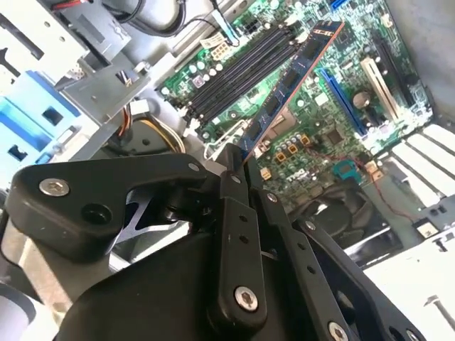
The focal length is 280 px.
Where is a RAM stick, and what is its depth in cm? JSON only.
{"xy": [324, 32], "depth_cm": 13.9}
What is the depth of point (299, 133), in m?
0.357
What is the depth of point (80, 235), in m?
0.063
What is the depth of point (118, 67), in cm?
28.8
